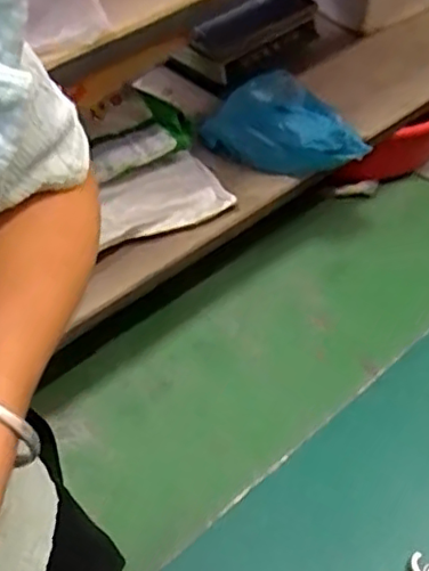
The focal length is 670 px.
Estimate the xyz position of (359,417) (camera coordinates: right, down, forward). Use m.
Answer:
(0.065, 0.060, 0.300)

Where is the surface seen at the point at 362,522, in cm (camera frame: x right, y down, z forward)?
(6.0, 9.7, 26.6)

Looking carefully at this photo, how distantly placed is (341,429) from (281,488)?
41mm

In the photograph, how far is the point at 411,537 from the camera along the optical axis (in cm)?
26.0

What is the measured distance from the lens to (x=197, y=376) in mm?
1208

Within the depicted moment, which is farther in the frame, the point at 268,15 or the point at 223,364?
the point at 268,15

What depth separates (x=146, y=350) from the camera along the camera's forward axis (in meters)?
1.260

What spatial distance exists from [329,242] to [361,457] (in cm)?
114.2

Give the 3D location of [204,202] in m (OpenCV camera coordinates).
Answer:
(-0.018, -0.135, 1.166)

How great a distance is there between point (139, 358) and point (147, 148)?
37.3 centimetres

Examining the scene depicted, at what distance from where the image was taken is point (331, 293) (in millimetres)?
1346

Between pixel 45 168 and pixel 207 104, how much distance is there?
1192 millimetres

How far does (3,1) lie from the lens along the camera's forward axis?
0.217 m

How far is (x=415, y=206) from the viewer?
1466 millimetres

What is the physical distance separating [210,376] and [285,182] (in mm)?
365

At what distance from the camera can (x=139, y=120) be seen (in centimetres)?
117.5

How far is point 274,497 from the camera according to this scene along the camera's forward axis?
273 millimetres

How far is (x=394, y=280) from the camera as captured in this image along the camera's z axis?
4.362 feet

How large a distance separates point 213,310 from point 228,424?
0.276 metres
